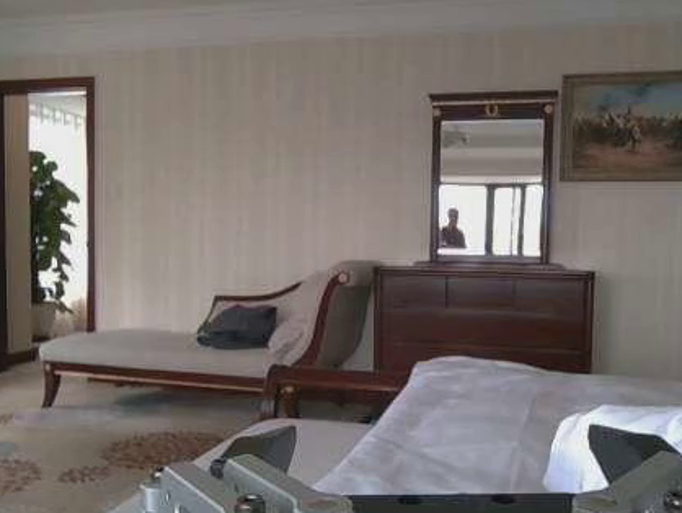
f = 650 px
Point (349,464) lies at roughly 1.02 m from the camera.
The depth of point (92,5) is 4.31 m.
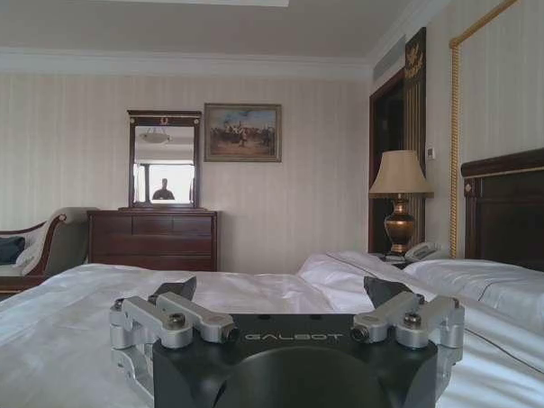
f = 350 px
Point (384,13) lies at roughly 2.83 m from the camera.
The depth of point (60,402) is 0.57 m.
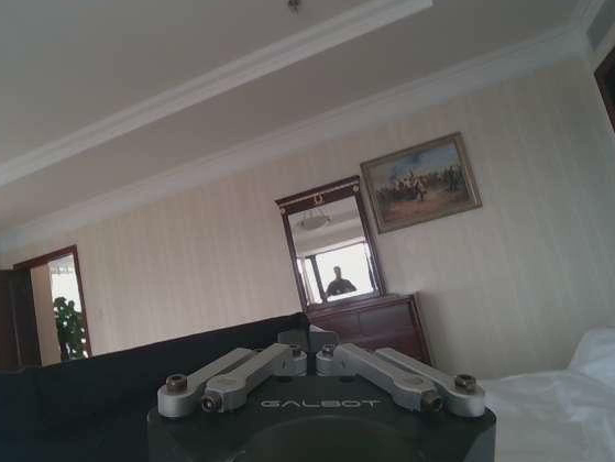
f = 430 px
Point (577,341) lies at roughly 2.99 m from the camera.
The depth of point (474,279) is 3.24 m.
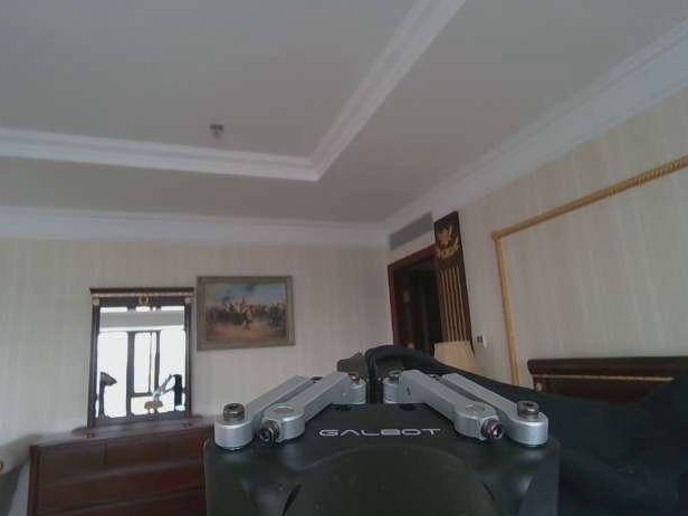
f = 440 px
Point (362,284) lies at roughly 4.10 m from the camera.
The depth of point (38,113) is 2.24 m.
